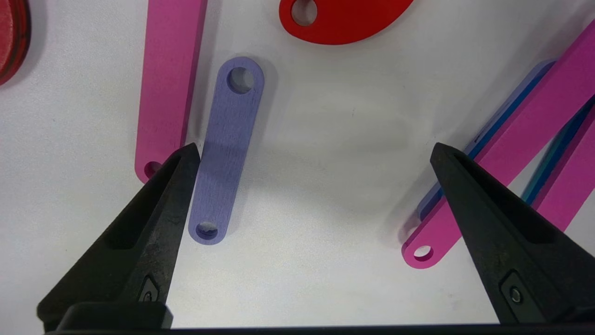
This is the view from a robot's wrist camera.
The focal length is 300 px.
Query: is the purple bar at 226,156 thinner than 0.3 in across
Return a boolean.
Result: false
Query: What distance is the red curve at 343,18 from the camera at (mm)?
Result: 107 mm
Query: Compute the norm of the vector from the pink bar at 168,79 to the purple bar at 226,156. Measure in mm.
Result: 37 mm
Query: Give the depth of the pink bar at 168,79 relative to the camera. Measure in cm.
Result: 11.3 cm
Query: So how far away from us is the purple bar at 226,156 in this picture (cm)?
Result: 12.9 cm
